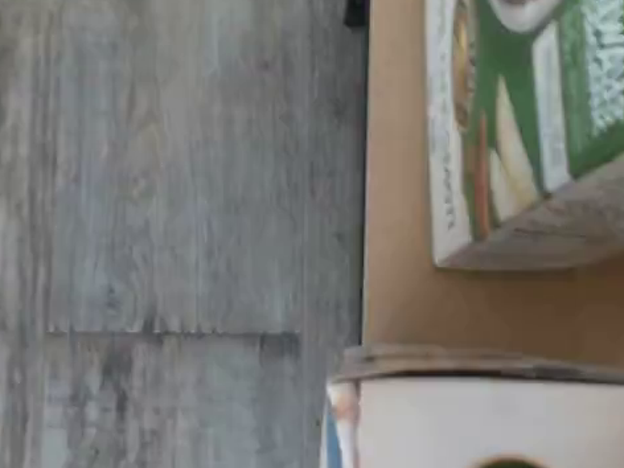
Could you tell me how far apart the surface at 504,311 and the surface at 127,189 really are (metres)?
Just about 0.211 m.
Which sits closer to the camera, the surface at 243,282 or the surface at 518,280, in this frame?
Looks like the surface at 518,280.
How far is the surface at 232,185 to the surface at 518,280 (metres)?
That's roughly 0.167 m.
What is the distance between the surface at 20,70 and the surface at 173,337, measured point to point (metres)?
The distance is about 0.166 m.
